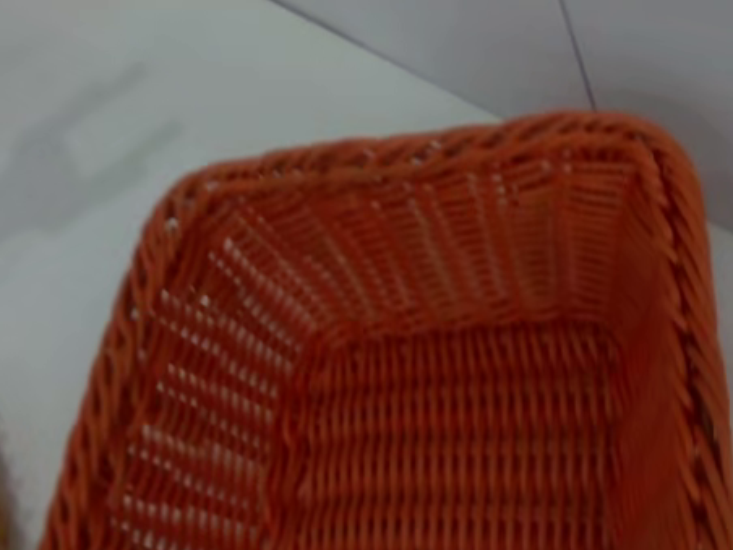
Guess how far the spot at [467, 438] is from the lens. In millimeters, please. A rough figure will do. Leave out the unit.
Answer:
374
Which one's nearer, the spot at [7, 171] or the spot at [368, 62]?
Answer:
spot at [368, 62]
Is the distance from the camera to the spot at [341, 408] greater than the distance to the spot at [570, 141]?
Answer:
Yes.
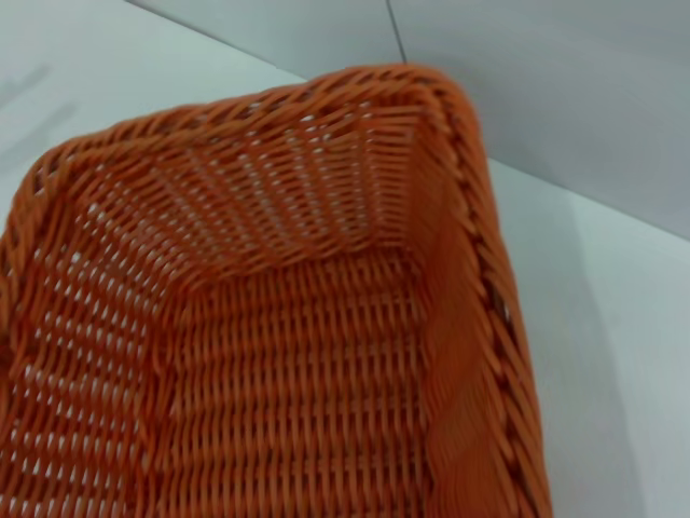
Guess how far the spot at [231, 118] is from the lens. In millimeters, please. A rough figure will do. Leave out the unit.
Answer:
272
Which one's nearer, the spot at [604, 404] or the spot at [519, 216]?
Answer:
spot at [604, 404]
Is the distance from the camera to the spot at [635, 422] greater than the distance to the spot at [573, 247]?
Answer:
No.
